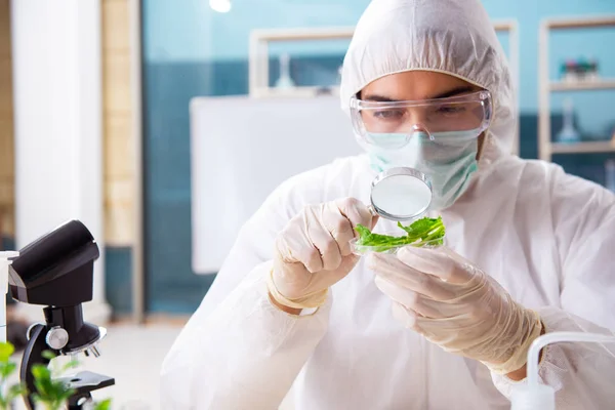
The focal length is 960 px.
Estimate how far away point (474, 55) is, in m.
1.141
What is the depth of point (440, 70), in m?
1.133
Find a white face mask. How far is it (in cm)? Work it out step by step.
Pixel: (429, 160)
Opposite edges: (359, 142), (476, 170)
Size in the image = sqrt((476 - 359)**2 + (170 - 142)**2) = 120 px
True size ~ 14.4 cm
Distance = focal length * true size / size in the image = 960 * 14.4 / 120 = 115.2 cm
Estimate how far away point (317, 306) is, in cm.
108.3
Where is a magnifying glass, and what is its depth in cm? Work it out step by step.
Pixel: (400, 194)
Opposite edges: (370, 200), (431, 188)
Size in the image = sqrt((431 - 370)**2 + (200 - 188)**2) = 62 px
True size ~ 6.3 cm
Distance = focal length * true size / size in the image = 960 * 6.3 / 62 = 97.5 cm
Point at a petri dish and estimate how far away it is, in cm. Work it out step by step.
Pixel: (392, 248)
Opposite edges: (351, 248), (445, 242)
Size in the image = sqrt((445 - 351)**2 + (248 - 242)**2) = 94 px
True size ~ 9.3 cm
Distance = focal length * true size / size in the image = 960 * 9.3 / 94 = 95.0 cm
